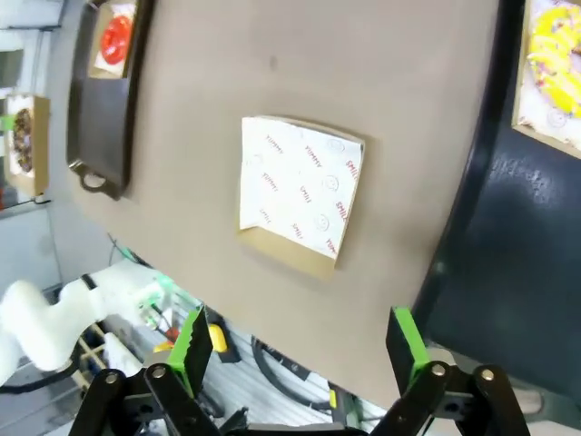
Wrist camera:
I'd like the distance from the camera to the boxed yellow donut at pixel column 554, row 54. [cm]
Estimated at 16.3 centimetres.

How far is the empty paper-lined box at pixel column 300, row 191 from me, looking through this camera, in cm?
Roughly 34.3 centimetres.

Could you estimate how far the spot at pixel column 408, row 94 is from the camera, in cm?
Its depth is about 26.9 centimetres.

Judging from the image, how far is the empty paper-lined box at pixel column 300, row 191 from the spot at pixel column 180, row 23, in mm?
Estimated: 307 millimetres.

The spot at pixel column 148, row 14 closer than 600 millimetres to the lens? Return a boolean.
True

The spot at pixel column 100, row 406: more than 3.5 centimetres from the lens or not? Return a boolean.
True

